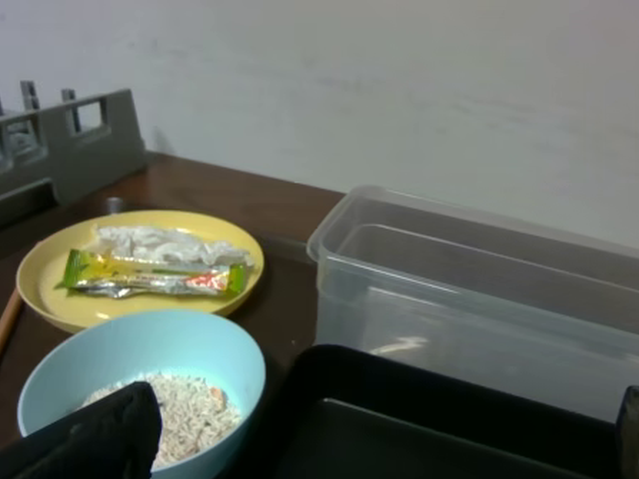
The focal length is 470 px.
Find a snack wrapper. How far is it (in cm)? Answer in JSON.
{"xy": [105, 276], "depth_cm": 36.7}
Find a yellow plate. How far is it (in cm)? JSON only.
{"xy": [76, 312], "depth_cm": 34.6}
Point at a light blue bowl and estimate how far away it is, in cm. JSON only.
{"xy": [187, 342], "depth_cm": 30.3}
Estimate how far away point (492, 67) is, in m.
0.528
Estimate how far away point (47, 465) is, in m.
0.064
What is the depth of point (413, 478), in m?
0.274
